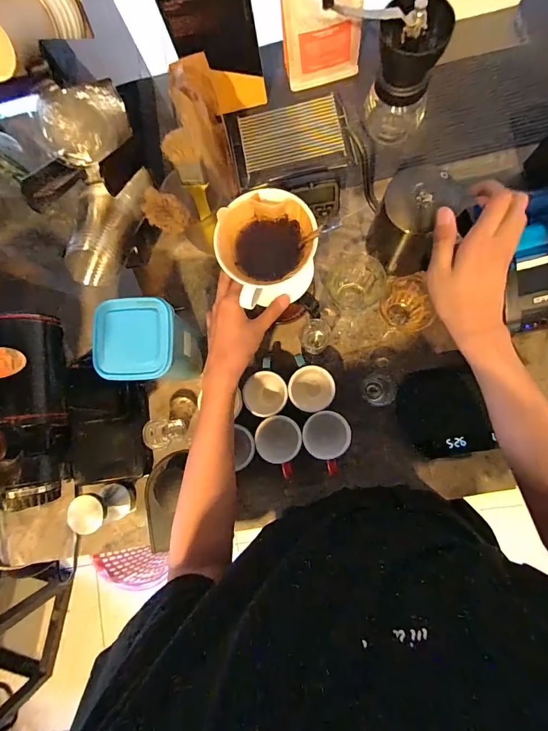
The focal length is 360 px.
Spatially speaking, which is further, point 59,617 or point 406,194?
point 59,617

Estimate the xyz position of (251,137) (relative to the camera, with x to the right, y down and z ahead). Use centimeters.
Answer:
(-3.6, -35.6, 56.3)

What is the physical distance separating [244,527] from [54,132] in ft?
1.96

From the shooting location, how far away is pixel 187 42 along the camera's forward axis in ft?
1.62

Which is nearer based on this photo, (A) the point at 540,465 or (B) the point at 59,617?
(A) the point at 540,465

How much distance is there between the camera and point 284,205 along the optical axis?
1.343ft

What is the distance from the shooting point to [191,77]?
0.52 meters

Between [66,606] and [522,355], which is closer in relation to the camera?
[522,355]

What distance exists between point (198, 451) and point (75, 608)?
1.43 meters

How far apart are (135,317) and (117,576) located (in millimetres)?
1026

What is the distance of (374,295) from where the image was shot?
557 millimetres

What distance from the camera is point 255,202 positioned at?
41.2 cm

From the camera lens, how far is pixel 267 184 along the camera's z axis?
59.0 cm

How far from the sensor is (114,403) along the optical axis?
549mm

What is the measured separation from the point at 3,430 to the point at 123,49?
61.7cm

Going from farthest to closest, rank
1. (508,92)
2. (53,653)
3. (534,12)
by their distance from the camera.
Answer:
(53,653)
(508,92)
(534,12)

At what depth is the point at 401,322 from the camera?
0.55 m

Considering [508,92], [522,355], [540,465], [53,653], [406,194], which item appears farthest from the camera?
[53,653]

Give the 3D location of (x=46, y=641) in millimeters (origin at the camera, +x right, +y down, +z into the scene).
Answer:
(-820, 997, 1304)

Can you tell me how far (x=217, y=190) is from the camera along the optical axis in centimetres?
55.5

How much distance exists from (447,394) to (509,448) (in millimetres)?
158

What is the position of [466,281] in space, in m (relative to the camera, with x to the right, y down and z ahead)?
(0.193, -0.083, 0.361)

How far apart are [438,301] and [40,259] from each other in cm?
80.7
